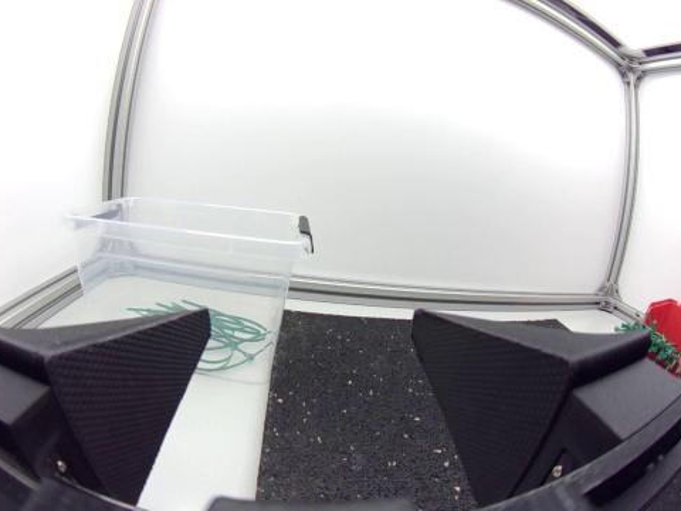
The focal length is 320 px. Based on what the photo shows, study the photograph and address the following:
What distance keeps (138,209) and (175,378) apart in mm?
441

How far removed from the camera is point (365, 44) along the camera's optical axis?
1.737 ft

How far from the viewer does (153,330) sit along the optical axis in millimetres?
60

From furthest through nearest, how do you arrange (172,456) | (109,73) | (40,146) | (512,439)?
(109,73), (40,146), (172,456), (512,439)

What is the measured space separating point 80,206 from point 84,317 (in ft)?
0.71

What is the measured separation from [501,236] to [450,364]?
2.287 feet

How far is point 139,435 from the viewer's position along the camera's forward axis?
0.05 m

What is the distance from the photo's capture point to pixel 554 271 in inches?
28.64

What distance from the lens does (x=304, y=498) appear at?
0.635 ft

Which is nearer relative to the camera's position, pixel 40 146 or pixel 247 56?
pixel 40 146

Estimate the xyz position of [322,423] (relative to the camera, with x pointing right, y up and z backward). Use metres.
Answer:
(-0.014, -0.164, -0.283)

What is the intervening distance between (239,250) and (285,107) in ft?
1.26

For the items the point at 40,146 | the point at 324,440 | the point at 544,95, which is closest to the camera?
the point at 324,440

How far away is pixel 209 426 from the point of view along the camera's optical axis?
25.8cm

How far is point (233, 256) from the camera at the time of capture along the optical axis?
281 millimetres

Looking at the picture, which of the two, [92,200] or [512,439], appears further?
[92,200]

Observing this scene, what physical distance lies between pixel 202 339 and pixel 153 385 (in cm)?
2.5

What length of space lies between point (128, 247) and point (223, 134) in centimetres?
35.9

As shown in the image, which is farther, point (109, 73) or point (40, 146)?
point (109, 73)

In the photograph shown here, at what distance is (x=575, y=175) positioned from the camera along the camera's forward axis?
0.66 metres

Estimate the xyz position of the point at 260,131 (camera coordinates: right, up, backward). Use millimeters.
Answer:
(-148, 232, -556)

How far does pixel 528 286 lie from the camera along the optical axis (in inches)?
28.56

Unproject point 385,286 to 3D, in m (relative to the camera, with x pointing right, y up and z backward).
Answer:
(0.091, -0.062, -0.649)
